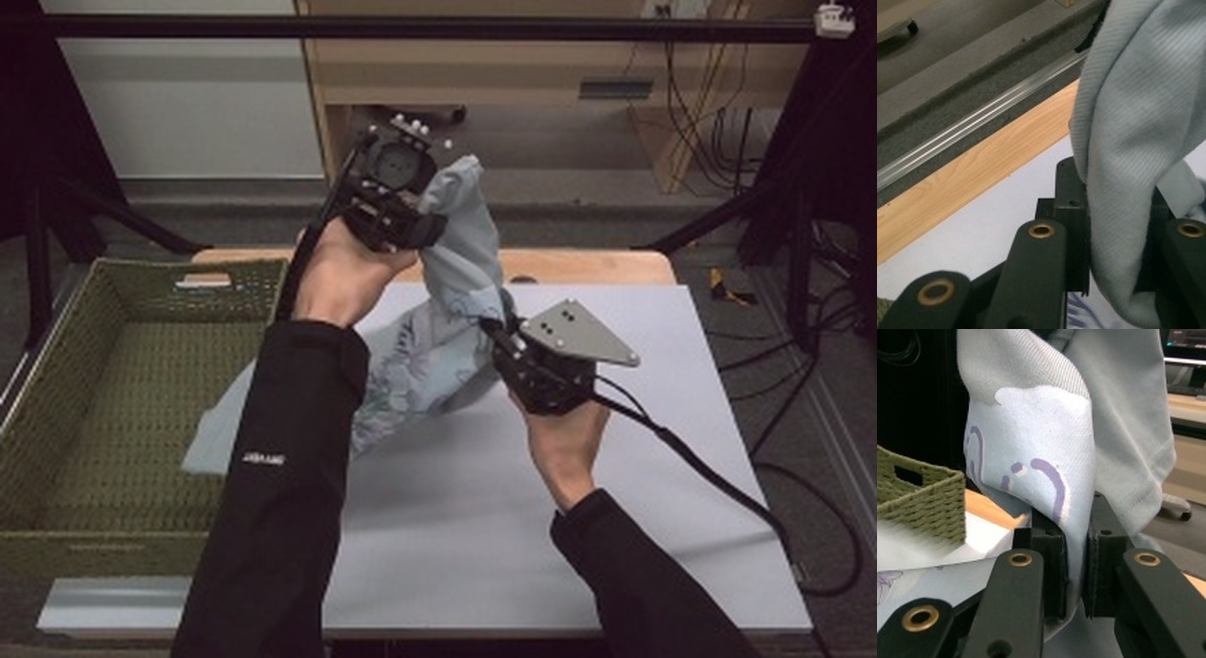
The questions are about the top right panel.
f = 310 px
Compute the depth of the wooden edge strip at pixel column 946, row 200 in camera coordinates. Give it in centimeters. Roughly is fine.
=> I'd estimate 48 centimeters.
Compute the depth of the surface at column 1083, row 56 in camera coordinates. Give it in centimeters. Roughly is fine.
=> I'd estimate 143 centimeters.
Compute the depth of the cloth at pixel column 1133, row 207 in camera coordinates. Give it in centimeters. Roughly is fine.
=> I'd estimate 7 centimeters.
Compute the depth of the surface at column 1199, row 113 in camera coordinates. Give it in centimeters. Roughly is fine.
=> I'd estimate 7 centimeters.
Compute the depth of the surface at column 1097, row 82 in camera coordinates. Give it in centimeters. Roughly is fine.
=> I'd estimate 7 centimeters.
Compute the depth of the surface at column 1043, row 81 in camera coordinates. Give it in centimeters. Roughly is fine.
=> I'd estimate 140 centimeters.
